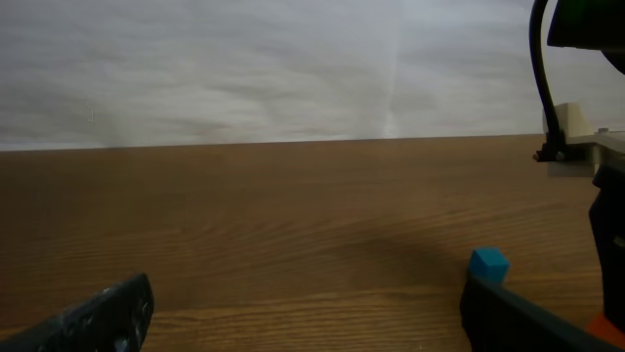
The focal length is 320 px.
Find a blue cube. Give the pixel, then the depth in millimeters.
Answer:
(488,263), 320 millimeters

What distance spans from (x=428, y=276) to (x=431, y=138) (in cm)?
41.9

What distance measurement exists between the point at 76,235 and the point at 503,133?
31.98 inches

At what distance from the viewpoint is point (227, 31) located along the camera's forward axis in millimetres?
531

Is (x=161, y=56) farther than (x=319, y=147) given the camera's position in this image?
No

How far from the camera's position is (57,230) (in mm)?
390

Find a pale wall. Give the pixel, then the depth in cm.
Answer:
(244, 67), 56.5 cm

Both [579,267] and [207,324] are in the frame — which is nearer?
[207,324]

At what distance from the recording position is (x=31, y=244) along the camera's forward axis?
36.6cm

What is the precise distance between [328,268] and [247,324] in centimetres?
10.4

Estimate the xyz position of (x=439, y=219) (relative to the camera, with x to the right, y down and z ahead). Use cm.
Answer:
(18.1, 5.7, 42.5)

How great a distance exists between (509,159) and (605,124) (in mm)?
360

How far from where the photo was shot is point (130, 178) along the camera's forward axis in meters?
0.505

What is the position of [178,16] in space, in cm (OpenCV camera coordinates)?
(-20.6, -25.9, 50.8)

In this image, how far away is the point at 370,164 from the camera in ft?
1.857

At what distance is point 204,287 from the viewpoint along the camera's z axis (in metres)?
0.317

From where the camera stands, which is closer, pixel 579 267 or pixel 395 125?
pixel 579 267

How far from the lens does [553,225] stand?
1.375ft

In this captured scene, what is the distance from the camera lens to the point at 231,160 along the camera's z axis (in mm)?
567
